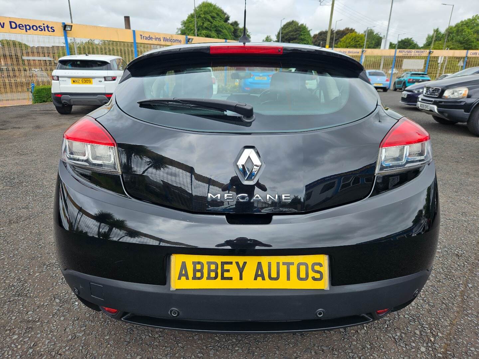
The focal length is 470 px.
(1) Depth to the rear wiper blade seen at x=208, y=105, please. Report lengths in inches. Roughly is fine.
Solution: Approx. 75 inches
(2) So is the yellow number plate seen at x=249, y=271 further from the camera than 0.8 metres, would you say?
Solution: Yep
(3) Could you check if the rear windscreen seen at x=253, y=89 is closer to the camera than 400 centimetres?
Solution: Yep
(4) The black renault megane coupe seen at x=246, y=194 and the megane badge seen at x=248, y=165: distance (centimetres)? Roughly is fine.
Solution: Approx. 11 centimetres
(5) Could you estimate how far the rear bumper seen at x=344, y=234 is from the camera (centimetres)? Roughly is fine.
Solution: Approx. 176 centimetres
